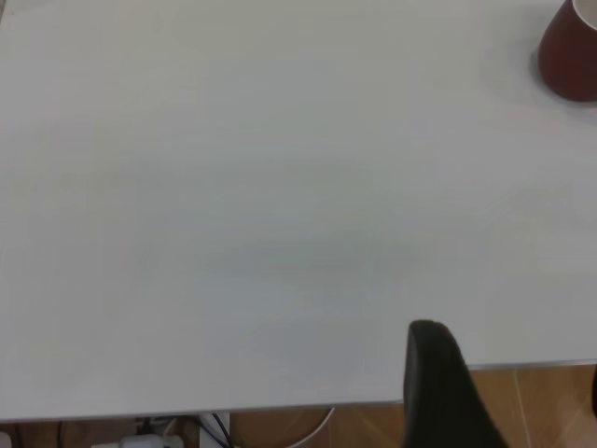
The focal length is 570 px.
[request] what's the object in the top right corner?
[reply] a dark red cup
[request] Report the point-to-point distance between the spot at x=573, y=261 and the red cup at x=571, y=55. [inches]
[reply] 7.0 inches
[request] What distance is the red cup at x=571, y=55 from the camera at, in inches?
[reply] 19.5 inches
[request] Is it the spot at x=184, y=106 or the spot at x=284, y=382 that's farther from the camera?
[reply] The spot at x=184, y=106
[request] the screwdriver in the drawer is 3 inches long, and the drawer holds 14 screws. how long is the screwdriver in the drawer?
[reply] 3 inches
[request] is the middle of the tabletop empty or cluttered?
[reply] empty
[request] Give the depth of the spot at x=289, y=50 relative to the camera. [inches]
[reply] 22.9 inches
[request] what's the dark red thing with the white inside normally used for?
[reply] holding drinks
